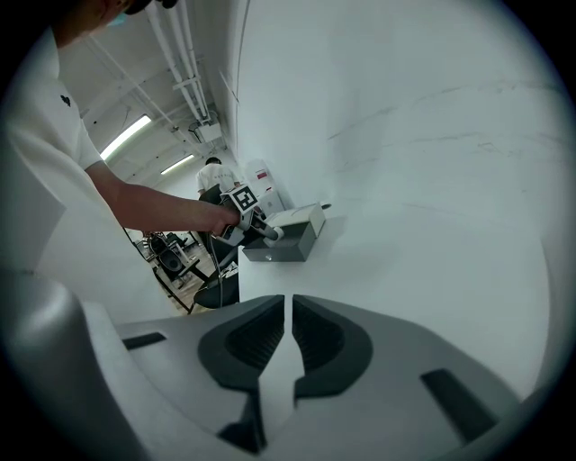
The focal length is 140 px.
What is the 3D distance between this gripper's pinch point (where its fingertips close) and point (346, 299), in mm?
151

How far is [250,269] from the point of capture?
38.7 cm

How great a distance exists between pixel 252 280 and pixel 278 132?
3.285ft

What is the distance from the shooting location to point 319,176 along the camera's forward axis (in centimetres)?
76.5

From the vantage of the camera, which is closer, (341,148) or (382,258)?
(382,258)

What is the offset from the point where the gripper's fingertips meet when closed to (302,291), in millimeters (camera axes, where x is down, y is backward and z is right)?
(66, -145, 33)

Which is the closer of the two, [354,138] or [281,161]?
[354,138]

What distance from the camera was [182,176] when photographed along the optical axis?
3.18 metres

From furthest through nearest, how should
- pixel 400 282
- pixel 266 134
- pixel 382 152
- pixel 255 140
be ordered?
pixel 255 140 > pixel 266 134 > pixel 382 152 > pixel 400 282

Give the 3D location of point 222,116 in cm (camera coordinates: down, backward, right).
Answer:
(-231.4, -214.5, -135.7)

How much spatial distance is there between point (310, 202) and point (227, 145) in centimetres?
395.8

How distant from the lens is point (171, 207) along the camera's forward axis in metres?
0.25

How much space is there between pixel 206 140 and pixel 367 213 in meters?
3.58

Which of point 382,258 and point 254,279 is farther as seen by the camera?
point 254,279

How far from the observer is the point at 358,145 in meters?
0.43

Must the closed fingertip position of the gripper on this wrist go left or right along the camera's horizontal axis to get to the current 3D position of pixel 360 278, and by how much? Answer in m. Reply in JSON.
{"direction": "right", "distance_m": 0.135}

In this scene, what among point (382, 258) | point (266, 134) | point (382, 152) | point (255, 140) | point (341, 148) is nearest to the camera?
point (382, 258)

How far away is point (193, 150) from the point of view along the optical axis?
2.90 m

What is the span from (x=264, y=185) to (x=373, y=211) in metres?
1.28

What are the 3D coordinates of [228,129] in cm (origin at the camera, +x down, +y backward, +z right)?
(-208.1, -230.3, -126.1)

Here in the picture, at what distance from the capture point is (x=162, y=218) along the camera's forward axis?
0.24 meters

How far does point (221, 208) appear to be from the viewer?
323 mm

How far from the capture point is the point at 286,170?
1093 mm

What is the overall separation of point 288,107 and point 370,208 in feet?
2.33

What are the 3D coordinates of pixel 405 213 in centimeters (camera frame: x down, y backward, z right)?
(-4.5, -31.6, 32.8)

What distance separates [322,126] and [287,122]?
1.046ft

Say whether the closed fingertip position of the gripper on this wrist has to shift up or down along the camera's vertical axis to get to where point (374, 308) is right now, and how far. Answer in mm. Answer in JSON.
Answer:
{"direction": "down", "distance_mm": 64}
